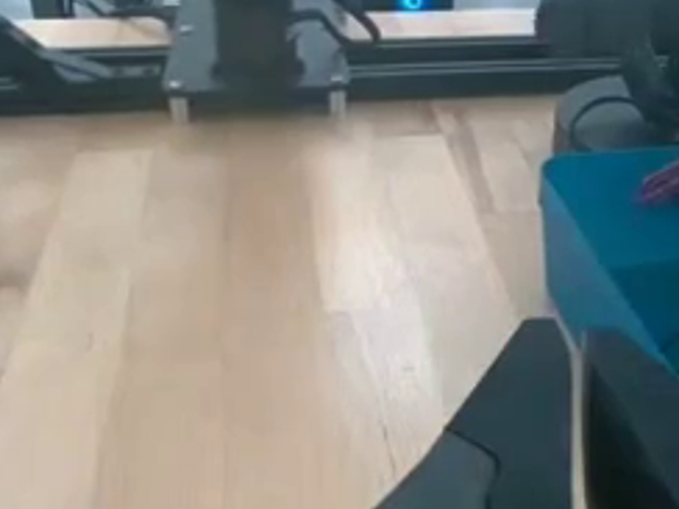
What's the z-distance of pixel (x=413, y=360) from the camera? 0.427 metres
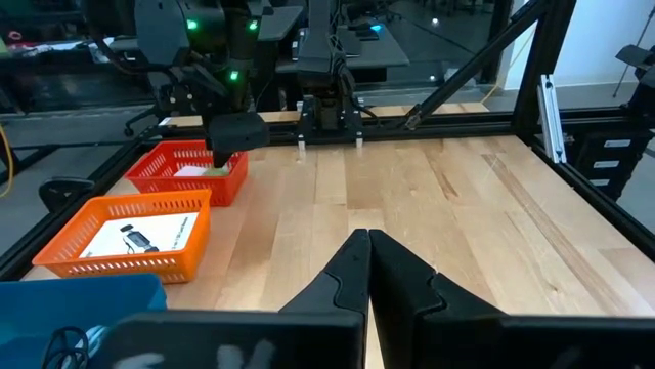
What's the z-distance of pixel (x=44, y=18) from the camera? 2.635 metres
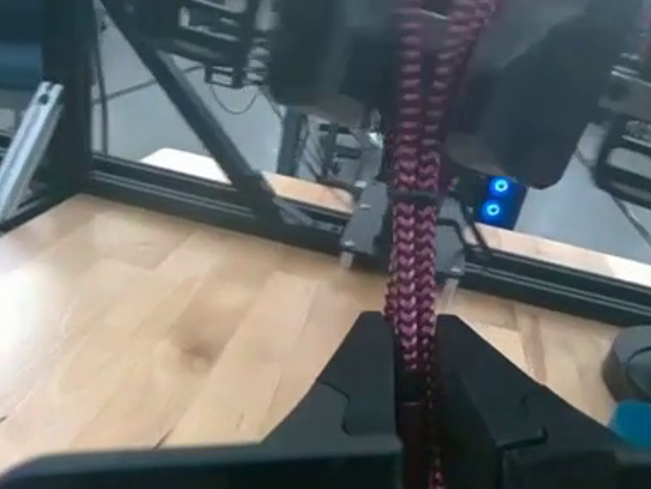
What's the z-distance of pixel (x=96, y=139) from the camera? 0.608 metres
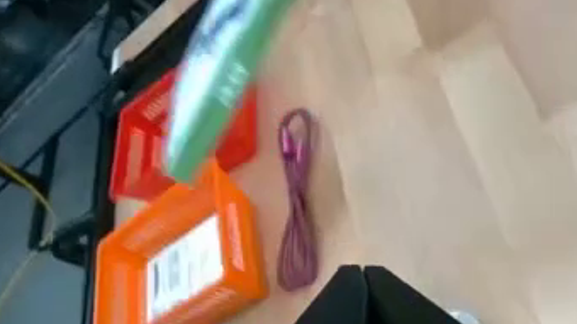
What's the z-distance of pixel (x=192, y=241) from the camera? 0.469 metres
